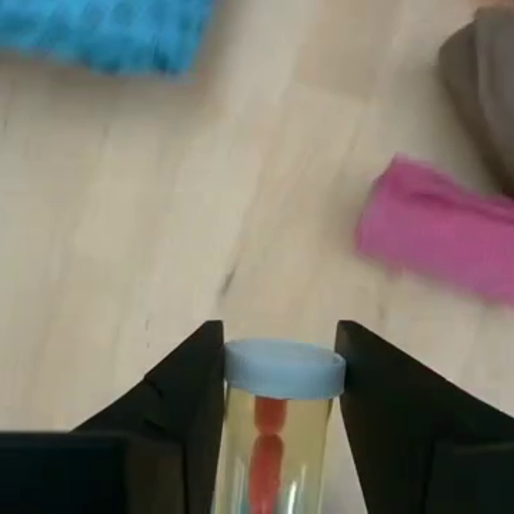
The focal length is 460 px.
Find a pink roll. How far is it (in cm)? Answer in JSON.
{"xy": [459, 236], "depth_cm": 23.1}
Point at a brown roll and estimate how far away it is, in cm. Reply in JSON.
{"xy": [493, 76], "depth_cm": 24.1}
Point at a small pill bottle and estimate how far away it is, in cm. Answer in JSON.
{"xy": [284, 373], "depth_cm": 8.6}
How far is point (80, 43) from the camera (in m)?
0.220
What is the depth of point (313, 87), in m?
0.283
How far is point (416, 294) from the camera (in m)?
0.276
